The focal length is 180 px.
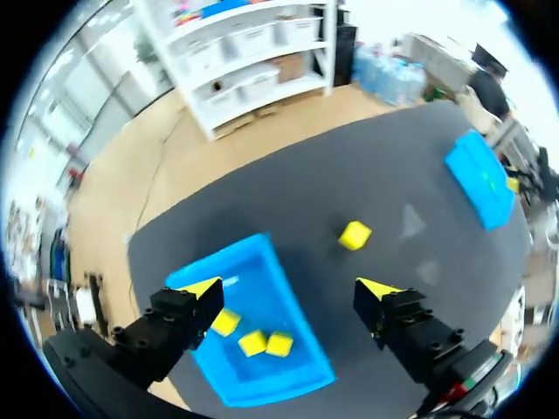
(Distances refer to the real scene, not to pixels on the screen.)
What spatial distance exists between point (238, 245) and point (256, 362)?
205 millimetres

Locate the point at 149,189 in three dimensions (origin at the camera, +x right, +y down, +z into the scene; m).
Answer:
(-1.180, -0.202, 1.239)

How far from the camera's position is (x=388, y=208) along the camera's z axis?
0.976ft

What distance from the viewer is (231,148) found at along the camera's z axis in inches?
50.76

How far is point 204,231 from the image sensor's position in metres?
0.312

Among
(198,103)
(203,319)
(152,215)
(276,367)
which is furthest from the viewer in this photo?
(152,215)

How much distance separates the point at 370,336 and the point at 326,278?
132 mm

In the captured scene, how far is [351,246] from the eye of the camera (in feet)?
0.877

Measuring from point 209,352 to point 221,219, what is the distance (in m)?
0.233

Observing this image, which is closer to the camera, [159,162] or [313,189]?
[313,189]

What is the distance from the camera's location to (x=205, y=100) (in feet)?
3.344

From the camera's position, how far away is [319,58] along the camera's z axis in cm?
112.7

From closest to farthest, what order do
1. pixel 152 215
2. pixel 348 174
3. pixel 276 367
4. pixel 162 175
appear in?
pixel 276 367
pixel 348 174
pixel 152 215
pixel 162 175

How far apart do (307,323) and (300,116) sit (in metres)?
1.466

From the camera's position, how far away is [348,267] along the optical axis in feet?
0.891

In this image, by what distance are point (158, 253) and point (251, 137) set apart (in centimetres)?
120.5

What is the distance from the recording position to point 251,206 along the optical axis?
32.0 cm

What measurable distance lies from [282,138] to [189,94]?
2.495 ft

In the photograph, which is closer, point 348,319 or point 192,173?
point 348,319

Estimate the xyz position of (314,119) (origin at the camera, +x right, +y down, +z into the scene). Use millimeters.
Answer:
(216, -759, 1333)

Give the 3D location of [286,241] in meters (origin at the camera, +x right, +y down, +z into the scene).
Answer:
(-0.002, 0.045, 0.294)

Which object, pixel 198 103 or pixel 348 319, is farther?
pixel 198 103

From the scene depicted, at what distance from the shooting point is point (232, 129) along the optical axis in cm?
132.7
